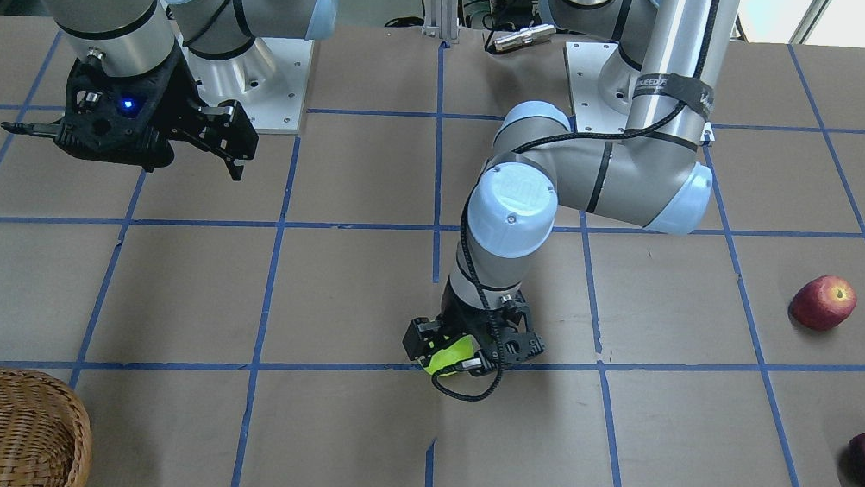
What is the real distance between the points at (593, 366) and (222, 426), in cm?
51.5
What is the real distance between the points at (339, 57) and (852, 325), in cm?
100.5
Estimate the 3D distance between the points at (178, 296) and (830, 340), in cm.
97.9
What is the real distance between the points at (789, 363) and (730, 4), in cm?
53.9
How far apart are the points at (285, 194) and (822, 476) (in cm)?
89.6
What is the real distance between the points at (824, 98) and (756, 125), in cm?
17.1
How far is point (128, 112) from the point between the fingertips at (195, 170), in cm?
17.1
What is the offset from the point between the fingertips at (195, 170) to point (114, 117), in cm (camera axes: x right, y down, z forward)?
2.2, -0.9, -17.8
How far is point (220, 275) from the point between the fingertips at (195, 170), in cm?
29.8
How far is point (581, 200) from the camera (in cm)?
60.4
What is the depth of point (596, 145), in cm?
59.7
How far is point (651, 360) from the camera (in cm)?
87.3
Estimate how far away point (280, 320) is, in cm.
87.8
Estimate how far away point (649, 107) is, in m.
0.59
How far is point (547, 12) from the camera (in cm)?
98.1
